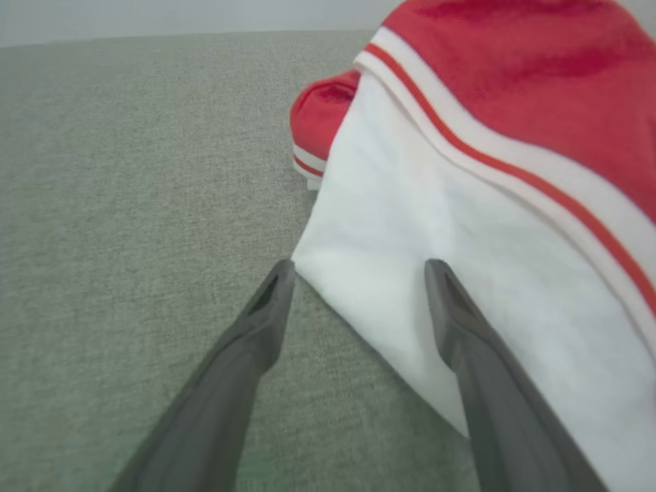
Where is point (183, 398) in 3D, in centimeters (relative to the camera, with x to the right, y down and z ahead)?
(-2.7, 2.9, 6.5)

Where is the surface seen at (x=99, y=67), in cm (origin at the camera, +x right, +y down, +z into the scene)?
(-14.2, -11.1, 20.9)

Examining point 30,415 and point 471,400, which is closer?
point 471,400

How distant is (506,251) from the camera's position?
0.290 ft

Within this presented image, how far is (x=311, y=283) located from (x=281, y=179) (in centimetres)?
5.2

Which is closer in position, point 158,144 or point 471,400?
point 471,400

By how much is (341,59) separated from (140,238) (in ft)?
0.562

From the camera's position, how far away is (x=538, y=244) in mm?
85

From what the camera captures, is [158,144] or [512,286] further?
[158,144]

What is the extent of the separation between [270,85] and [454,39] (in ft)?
0.396

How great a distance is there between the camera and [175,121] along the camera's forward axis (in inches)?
6.56

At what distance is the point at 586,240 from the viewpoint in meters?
0.081

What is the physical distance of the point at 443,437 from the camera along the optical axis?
9.1cm

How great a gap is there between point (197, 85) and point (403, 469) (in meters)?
0.205

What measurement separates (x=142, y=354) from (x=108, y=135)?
11.2cm

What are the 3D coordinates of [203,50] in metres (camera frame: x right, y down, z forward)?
(-0.084, -0.132, 0.226)

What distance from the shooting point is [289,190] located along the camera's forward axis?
0.138 metres

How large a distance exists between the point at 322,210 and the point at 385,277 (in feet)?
0.095

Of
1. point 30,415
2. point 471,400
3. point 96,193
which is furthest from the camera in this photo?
point 96,193

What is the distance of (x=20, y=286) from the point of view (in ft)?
0.368

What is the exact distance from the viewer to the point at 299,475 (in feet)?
0.282

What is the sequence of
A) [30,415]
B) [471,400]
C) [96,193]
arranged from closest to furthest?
[471,400] < [30,415] < [96,193]

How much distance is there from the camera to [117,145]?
0.154m
